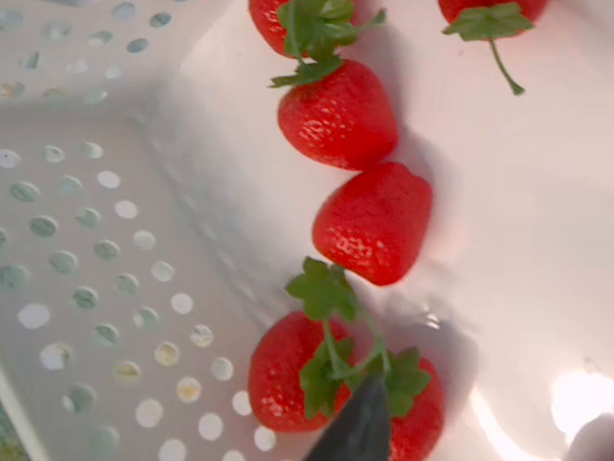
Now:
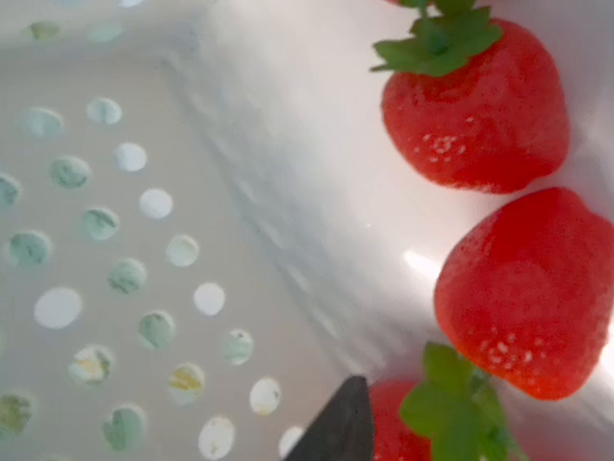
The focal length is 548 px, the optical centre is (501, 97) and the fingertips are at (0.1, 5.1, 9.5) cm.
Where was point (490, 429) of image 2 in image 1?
[344, 301]
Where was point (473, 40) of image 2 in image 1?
[328, 68]
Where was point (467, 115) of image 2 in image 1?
[323, 112]
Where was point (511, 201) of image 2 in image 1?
[360, 173]
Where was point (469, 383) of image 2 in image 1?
[331, 273]
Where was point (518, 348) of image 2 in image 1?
[359, 249]
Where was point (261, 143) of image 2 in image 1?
[202, 166]
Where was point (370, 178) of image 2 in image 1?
[273, 182]
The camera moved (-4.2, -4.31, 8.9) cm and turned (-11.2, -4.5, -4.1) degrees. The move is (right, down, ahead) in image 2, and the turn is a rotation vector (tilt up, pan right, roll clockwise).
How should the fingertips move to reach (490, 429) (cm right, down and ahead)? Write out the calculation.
In image 1: (344, 301)
Lens distortion: small
Corrected for the turn = (344, 301) rotated by (11.2, 4.5, 4.1) degrees = (387, 174)
Parallax in y = 174 − 429 = -255 px
Pixels from centre = 174 − 97 = 77 px
Depth = (focal length × move down − pixels from centre × move ahead) / parallax = (548 × (-4.31) − 77 × 8.9) / (-255) = (-2361.88 − 685.3) / (-255) = -3047.18 / (-255) = 11.9 cm
Right of the camera ≈ -0.3 cm
Down from the camera ≈ 6.7 cm
From the fingertips = (right, down, depth) − fingertips = (-0.3, 6.7, 11.9) − (0.1, 5.1, 9.5) = (-0.4, 1.6, 2.4) cm
Between the fingers? no
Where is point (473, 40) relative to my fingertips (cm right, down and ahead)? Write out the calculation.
In image 1: (328, 68)
Lens distortion: small
Corrected for the turn = (328, 68) rotated by (11.2, 4.5, 4.1) degrees = (376, -51)
Parallax in x = 376 − 473 = -97 px
Pixels from centre = 376 − 501 = -125 px
Depth = (focal length × move right − pixels from centre × move ahead) / parallax = (548 × (-4.2) − (-125) × 8.9) / (-97) = (-2301.6 − (-1112.5)) / (-97) = -1189.1 / (-97) = 12.3 cm
Right of the camera = (x − centre x) × depth / focal length = (473 − 501) × 12.3 / 548 = -0.6 cm
Down from the camera = (y − centre y) × depth / focal length = (40 − 97) × 12.3 / 548 = -1.3 cm
From the fingertips = (right, down, depth) − fingertips = (-0.6, -1.3, 12.3) − (0.1, 5.1, 9.5) = (-0.7, -6.4, 2.8) cm
Between the fingers? no
